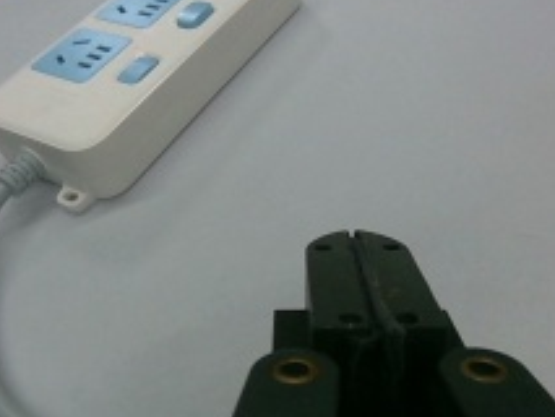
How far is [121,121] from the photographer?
0.222 m

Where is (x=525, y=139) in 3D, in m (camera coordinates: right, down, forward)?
(0.100, -0.028, 0.226)

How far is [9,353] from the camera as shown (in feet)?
0.635

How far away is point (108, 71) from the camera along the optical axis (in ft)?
0.802

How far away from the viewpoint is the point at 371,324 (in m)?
0.082

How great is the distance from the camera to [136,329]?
0.192m

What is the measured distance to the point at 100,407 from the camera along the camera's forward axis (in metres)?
0.175

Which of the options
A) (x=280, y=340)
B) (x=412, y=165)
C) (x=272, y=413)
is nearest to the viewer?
(x=272, y=413)

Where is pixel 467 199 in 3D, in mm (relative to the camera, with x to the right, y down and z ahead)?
(71, -3, 209)

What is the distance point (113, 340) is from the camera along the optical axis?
0.191 meters

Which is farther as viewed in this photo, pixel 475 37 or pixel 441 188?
pixel 475 37

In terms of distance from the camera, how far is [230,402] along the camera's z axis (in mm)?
170

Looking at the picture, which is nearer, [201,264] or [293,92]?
[201,264]

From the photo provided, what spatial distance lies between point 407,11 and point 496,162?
0.385ft

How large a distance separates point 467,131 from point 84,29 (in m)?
0.178

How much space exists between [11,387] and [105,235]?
64 millimetres

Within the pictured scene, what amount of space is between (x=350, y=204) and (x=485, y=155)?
5.9cm

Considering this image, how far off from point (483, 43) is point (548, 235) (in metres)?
0.119

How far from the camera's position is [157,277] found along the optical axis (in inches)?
8.11

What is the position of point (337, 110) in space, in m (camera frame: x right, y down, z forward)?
(0.027, -0.043, 0.253)

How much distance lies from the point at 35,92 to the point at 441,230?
6.86 inches

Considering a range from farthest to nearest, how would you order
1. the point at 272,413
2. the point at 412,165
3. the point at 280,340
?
the point at 412,165 > the point at 280,340 > the point at 272,413

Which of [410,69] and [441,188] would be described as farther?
[410,69]
